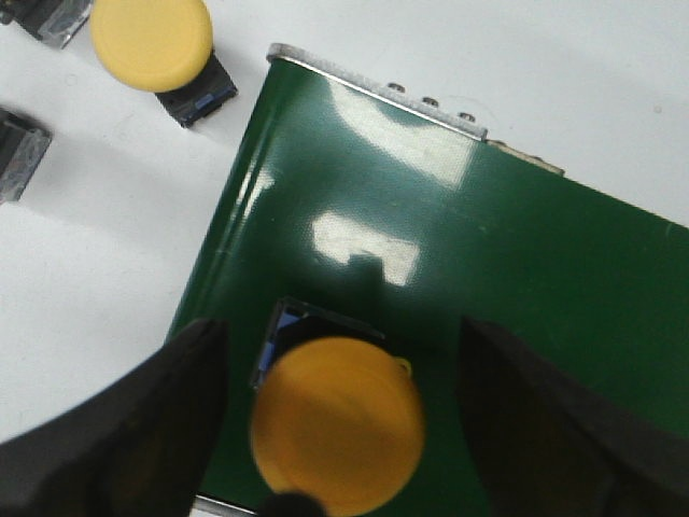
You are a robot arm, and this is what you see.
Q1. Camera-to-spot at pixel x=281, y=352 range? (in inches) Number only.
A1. 5.6

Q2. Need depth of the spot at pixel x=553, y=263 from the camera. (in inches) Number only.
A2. 7.6

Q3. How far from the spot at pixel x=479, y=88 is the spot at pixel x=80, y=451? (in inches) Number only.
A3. 9.3

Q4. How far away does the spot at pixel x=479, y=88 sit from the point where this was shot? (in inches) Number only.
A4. 10.2

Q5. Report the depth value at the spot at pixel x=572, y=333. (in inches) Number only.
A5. 7.7

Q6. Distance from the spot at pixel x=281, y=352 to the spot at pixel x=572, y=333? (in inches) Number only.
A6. 4.5

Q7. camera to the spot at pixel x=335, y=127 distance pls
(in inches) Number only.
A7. 7.2

